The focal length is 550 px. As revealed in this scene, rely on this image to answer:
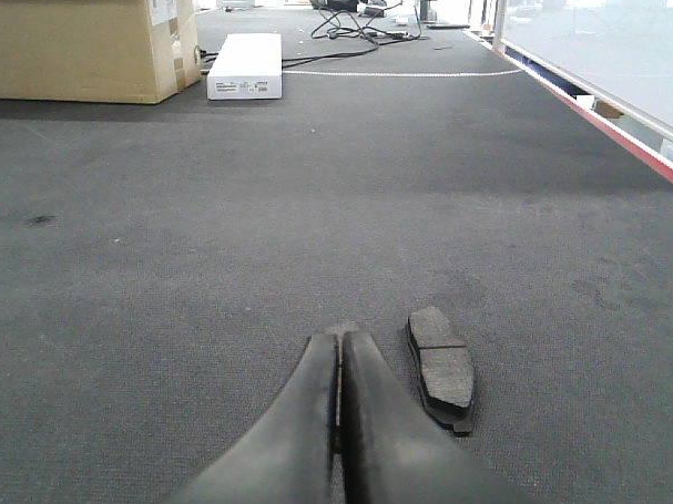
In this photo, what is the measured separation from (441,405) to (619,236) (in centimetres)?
32.2

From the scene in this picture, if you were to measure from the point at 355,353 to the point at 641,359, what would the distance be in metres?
0.342

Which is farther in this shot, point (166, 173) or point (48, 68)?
point (48, 68)

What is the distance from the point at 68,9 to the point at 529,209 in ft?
2.713

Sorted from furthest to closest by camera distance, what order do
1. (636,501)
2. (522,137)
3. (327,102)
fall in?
(327,102) > (522,137) > (636,501)

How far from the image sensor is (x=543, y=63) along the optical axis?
127.3 centimetres

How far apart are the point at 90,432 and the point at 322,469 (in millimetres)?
293

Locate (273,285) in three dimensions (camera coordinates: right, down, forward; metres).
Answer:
(-0.053, 0.028, 0.461)

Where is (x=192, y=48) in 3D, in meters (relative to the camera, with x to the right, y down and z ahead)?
(-0.300, -0.425, 1.141)

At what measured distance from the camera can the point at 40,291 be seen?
1.480 feet

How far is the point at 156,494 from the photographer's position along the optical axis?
28.9 centimetres

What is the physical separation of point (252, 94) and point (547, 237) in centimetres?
68.6

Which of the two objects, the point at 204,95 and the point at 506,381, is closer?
the point at 506,381

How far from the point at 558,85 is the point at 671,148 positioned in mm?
481

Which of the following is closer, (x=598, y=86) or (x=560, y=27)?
(x=598, y=86)

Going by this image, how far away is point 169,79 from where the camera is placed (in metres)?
1.038

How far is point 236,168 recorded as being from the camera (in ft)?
2.336

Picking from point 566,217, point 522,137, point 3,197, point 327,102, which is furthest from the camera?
point 327,102

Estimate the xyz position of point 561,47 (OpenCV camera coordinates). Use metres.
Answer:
(0.483, -0.441, 1.176)

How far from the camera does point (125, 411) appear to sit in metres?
0.337

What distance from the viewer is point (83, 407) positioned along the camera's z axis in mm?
341

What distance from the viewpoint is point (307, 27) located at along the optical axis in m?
2.156

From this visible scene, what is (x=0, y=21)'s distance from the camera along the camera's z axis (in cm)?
95.0
